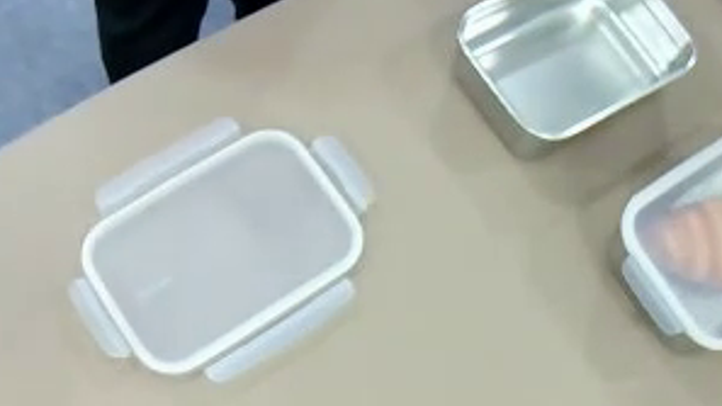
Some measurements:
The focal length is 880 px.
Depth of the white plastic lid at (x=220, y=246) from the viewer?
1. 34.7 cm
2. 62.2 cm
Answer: 2
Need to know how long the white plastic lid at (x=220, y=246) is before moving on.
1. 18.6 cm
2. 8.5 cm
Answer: 1
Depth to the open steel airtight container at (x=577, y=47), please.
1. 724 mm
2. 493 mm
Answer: 1
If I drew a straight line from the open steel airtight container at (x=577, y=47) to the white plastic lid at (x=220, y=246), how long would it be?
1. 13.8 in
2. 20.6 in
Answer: 1
